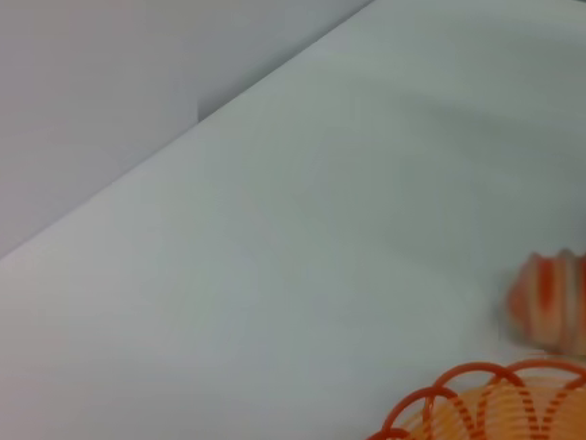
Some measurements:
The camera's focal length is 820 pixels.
depth reading for point (377, 105) ... 60.3 centimetres
point (29, 111) depth estimate ... 43.2 centimetres
depth difference (point (169, 169) farther than point (571, 266)) ... 12.8 centimetres
point (50, 157) z-depth ... 45.7 centimetres
